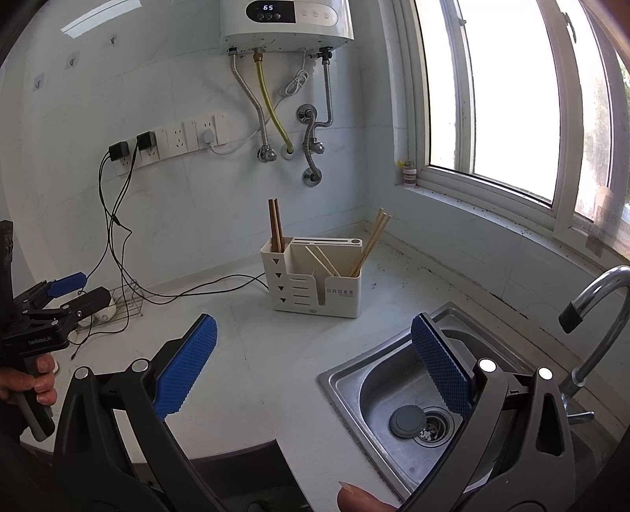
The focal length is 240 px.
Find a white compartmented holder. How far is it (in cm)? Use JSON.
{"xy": [300, 286], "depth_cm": 52.9}
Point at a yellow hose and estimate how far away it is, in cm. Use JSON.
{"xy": [256, 56], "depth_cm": 48.1}
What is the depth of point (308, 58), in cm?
56.7
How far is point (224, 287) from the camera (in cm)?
69.9
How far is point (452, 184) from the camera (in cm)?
59.4
